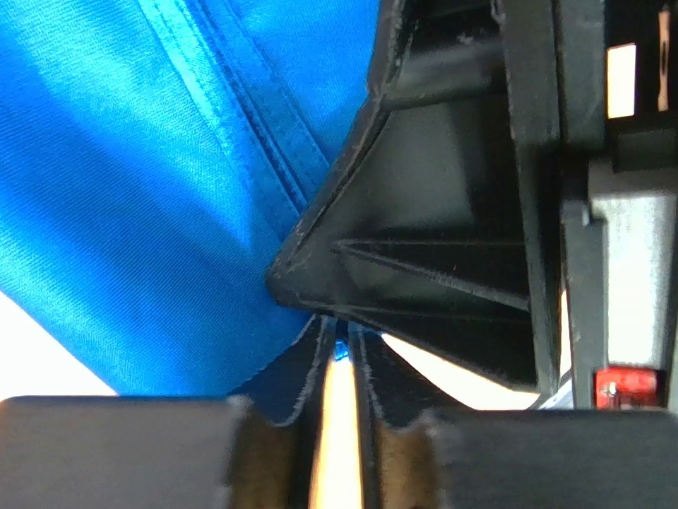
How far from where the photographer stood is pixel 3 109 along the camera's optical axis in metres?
0.099

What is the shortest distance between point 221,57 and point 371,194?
0.053m

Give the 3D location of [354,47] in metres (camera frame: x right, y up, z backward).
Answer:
(0.004, 0.057, -0.126)

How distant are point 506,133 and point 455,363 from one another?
0.160ft

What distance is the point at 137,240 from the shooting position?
0.117 m

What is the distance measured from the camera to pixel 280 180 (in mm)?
128

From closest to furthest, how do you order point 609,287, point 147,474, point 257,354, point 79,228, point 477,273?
point 147,474
point 609,287
point 477,273
point 79,228
point 257,354

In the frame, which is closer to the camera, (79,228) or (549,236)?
(549,236)

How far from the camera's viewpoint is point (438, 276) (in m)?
0.088

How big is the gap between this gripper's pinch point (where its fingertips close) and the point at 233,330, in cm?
3.5

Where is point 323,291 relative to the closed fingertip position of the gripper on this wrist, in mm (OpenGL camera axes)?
(-5, 11, 29)

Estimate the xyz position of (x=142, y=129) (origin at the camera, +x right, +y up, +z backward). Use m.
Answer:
(-0.047, 0.030, -0.111)

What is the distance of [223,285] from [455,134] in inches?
3.18

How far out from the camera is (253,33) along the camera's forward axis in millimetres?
115

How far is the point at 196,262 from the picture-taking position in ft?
0.413

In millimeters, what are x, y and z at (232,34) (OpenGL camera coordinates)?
(-26, 54, -112)

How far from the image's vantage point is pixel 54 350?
127 millimetres

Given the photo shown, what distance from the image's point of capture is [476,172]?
8.0 centimetres

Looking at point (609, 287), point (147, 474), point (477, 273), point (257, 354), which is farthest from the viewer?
point (257, 354)

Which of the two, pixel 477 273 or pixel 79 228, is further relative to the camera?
pixel 79 228

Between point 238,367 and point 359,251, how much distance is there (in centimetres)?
5.9

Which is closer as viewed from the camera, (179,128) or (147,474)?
(147,474)

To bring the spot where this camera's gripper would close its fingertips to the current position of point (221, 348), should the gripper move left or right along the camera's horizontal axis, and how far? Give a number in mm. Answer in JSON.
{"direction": "left", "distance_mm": 35}

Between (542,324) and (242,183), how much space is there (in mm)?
83

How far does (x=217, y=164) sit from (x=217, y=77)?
21 mm

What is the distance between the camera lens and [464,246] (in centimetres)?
8.9
